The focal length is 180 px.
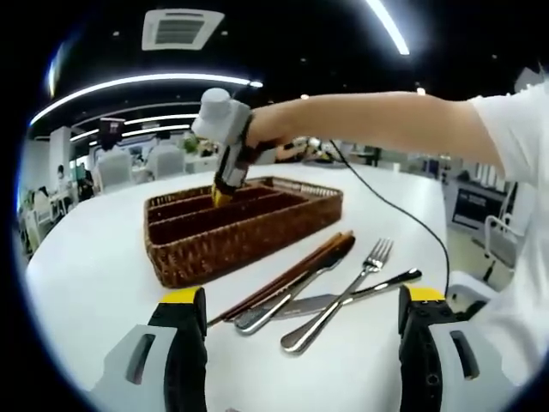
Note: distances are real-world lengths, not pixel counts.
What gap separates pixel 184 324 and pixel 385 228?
330 mm

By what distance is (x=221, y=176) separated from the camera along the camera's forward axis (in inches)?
11.00

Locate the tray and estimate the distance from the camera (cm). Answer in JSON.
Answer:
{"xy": [249, 236], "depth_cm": 20.9}

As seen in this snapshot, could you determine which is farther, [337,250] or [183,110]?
[183,110]

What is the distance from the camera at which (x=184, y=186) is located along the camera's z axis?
624mm

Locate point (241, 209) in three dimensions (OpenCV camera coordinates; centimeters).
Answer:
(-8.4, -0.3, 28.7)

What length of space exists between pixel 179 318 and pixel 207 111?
0.761ft

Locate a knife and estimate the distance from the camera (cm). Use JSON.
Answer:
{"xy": [300, 283], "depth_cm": 17.7}

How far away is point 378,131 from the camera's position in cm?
19.7

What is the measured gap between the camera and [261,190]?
39.7 centimetres

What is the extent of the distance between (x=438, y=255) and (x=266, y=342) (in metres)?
0.27

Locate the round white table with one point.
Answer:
[94, 275]

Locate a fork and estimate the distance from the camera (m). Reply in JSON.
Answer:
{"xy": [364, 270], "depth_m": 0.195}

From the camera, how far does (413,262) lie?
0.20 m

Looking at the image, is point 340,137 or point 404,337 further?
point 340,137

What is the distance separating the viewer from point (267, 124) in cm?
23.1

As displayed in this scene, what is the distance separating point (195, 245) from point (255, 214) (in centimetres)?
15.2

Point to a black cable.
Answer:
(403, 210)

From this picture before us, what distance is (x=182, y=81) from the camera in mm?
2322

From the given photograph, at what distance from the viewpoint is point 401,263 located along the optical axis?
0.20 meters

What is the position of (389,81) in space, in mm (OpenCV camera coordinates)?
(1906, -2572, 2540)
